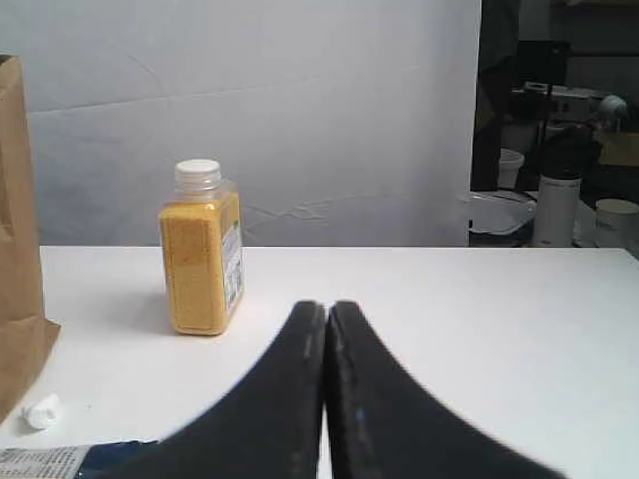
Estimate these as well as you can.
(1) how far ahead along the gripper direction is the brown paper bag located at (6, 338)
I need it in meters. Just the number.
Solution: 0.268
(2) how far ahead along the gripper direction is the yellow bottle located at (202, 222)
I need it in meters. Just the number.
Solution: 0.354
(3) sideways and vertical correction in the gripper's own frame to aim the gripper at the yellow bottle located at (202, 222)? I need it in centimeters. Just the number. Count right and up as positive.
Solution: [-9.9, -10.3]
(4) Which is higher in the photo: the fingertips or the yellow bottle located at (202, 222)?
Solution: the yellow bottle located at (202, 222)
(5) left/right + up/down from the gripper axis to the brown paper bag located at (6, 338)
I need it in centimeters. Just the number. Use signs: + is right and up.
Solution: [-23.4, -16.3]
